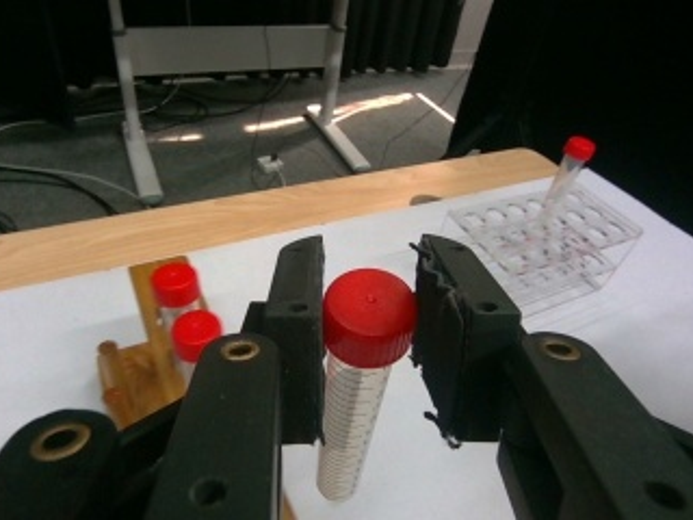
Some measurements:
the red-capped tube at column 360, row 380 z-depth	9.7cm
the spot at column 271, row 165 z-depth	165.4cm
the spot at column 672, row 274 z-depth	49.5cm
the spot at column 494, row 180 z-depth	62.4cm
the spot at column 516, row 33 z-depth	140.4cm
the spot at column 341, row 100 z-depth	217.1cm
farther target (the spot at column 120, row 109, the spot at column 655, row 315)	The spot at column 120, row 109
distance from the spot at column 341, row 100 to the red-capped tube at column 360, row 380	220.8cm
